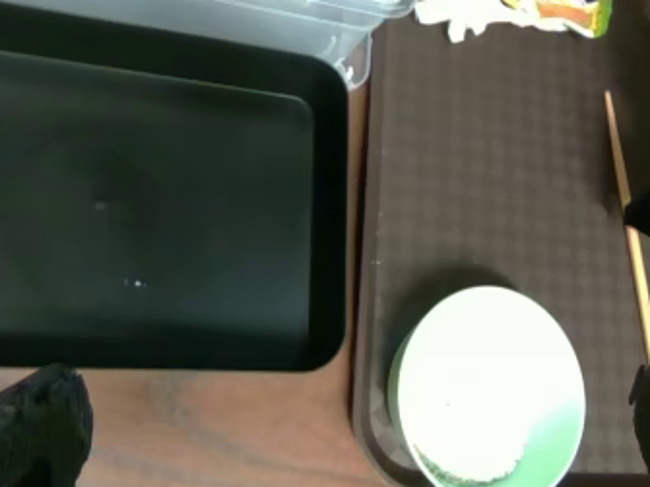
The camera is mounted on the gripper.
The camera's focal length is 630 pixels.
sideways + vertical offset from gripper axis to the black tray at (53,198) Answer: 169 mm left, then 95 mm down
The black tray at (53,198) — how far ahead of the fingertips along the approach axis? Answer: 235 mm
